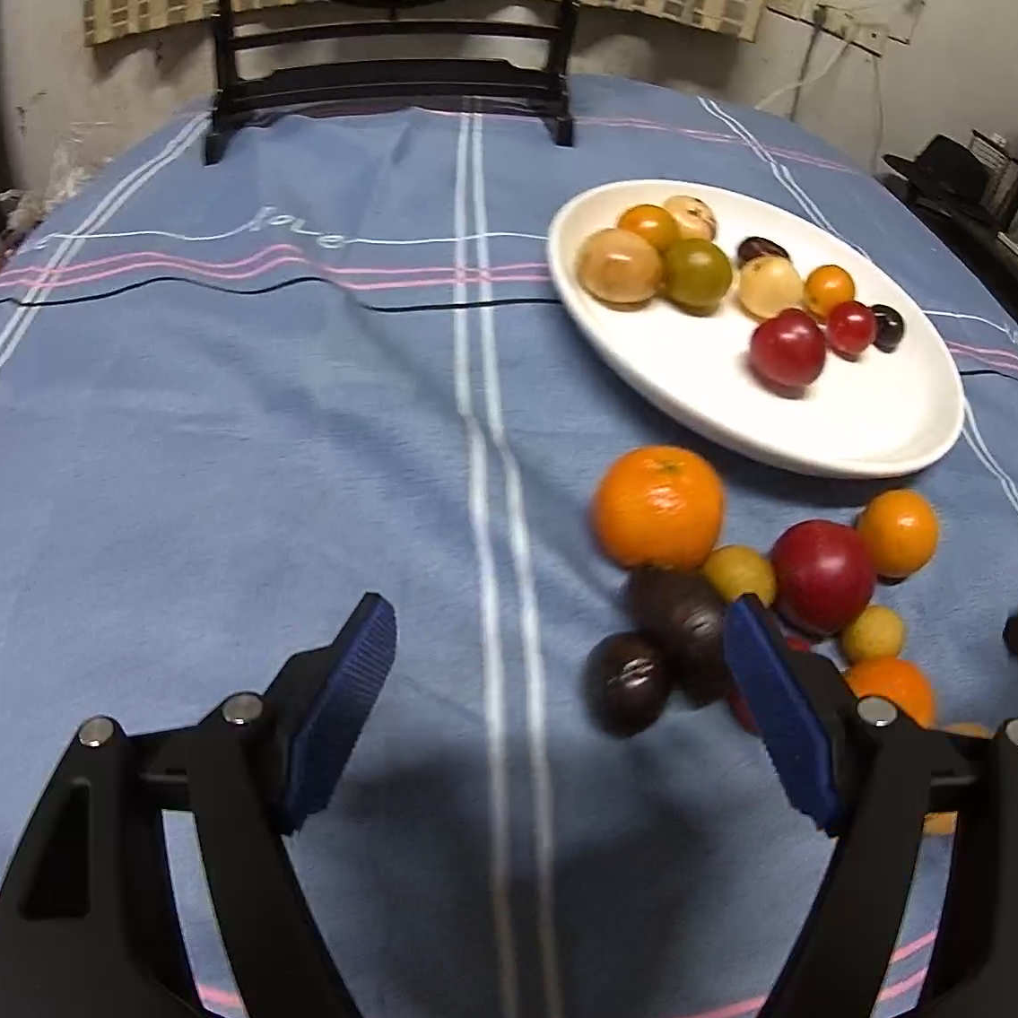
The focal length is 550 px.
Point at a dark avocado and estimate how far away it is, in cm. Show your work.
Position in the image: (674, 607)
Opposite edges: (659, 647), (724, 603)
Apparent size = sqrt((724 - 659)^2 + (647 - 603)^2) = 78 px
True size ≈ 2.2 cm
Distance = focal length * true size / apparent size = 550 * 2.2 / 78 = 15.5 cm
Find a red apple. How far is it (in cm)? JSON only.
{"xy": [824, 571], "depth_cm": 16.7}
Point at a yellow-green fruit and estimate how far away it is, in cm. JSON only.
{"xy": [739, 571], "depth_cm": 17.5}
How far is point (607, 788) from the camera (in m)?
0.142
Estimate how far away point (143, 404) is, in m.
0.199
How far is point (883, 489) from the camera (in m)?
0.235
